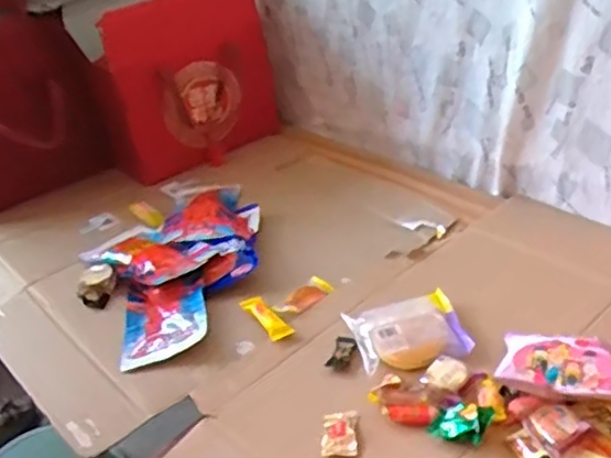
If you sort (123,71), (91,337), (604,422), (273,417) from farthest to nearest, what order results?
1. (123,71)
2. (91,337)
3. (273,417)
4. (604,422)

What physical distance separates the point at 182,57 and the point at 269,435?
68.4cm

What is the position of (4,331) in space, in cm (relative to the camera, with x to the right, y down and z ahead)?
(-36.2, 12.5, 91.1)

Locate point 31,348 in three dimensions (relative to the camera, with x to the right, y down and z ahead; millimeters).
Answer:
(-315, 139, 867)

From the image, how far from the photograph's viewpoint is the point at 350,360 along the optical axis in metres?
0.73

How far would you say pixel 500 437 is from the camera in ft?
2.04

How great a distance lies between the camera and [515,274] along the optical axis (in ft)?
2.79

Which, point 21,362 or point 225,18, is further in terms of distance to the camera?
point 225,18

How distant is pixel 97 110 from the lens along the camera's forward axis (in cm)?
119.5

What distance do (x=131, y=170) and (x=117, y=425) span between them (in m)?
0.67

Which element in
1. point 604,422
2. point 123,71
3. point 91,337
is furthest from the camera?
point 123,71

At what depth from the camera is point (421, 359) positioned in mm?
703

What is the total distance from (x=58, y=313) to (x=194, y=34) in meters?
0.49

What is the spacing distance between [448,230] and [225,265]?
0.950 feet

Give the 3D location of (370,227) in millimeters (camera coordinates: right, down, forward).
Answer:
(90, -2, 976)

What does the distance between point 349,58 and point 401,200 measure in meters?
0.24

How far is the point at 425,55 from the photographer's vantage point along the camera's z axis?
1.00m

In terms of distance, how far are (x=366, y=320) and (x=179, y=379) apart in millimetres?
202

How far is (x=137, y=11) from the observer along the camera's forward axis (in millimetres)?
1054

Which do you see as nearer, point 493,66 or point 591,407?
point 591,407

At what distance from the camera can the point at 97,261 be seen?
945 millimetres

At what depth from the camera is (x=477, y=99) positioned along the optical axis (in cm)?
96.1
